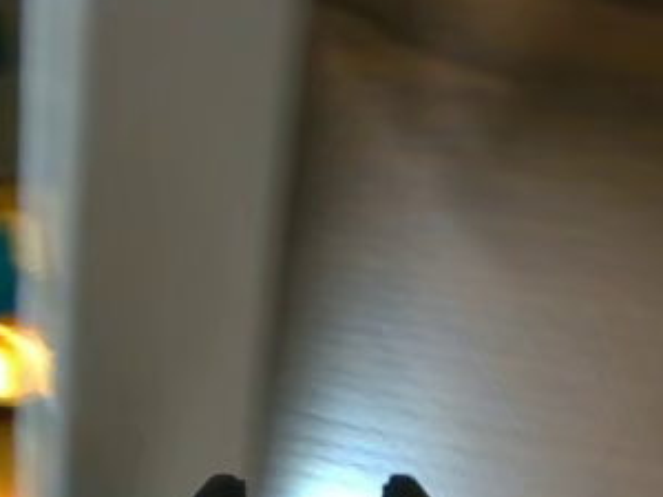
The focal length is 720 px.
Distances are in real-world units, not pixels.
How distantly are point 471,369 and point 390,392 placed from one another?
0.020 metres

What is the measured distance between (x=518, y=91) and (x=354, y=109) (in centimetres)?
3.5

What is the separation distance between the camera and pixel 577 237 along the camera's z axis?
6.19 inches

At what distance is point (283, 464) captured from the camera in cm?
17.8

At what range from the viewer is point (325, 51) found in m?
0.159

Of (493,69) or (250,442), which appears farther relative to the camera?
(250,442)

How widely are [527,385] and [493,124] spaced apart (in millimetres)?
59

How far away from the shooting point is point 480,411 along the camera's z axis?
0.167 metres

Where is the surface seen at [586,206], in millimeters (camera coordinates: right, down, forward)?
(55, -9, 156)

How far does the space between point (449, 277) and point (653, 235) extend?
0.044 m

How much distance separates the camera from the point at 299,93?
162mm

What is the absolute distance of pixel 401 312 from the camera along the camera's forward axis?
0.166 meters

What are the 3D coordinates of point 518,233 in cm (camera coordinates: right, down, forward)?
(4.1, -0.3, 15.9)

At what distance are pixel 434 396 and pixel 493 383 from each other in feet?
0.046

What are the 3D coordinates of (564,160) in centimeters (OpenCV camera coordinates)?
(5.0, -1.9, 15.5)

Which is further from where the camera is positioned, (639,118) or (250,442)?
(250,442)

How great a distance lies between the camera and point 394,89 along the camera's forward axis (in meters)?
0.159

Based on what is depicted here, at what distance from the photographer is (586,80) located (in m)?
0.152

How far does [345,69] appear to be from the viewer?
15.9cm

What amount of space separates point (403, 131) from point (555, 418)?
2.91 inches
